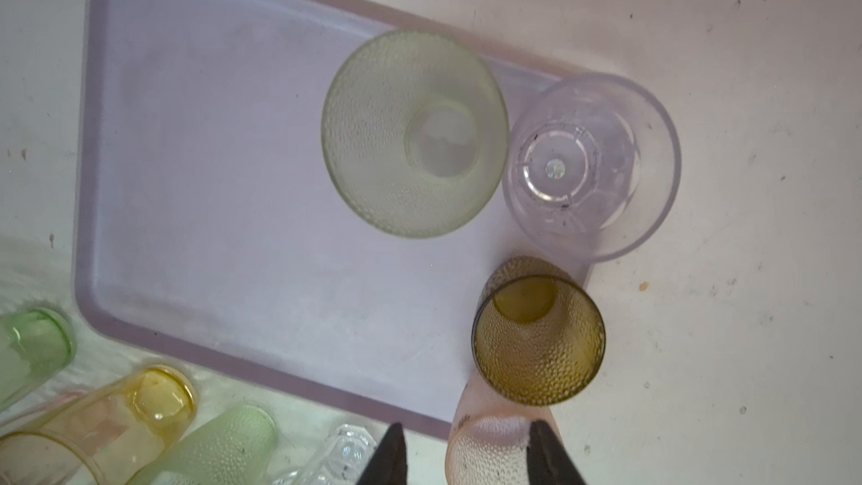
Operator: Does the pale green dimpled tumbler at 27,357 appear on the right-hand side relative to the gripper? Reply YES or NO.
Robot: NO.
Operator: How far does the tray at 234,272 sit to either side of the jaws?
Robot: 7.3 in to the left.
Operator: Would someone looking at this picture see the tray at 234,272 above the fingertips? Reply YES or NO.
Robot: YES.
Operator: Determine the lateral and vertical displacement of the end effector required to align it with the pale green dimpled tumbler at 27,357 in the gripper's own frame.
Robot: 13.3 in to the left / 4.7 in down.
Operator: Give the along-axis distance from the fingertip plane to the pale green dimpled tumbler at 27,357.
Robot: 5.9 in.
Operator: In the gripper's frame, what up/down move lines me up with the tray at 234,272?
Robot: 2.8 in down.
